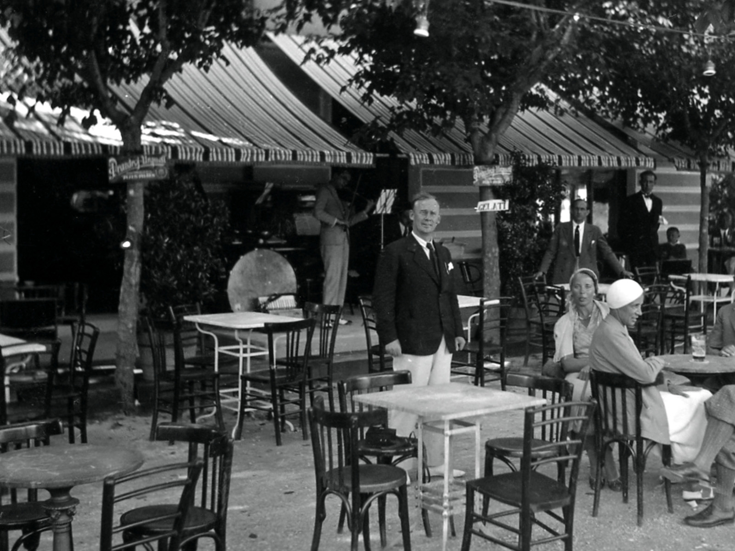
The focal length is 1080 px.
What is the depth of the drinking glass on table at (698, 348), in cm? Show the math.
Edges: (698, 333), (699, 361)
True span: about 19.1 cm
Span in the image = sqrt((699 - 698)^2 + (361 - 333)^2) = 28 px
Depth = focal length * true span / span in the image = 1080 * 19.1 / 28 = 736.7 cm
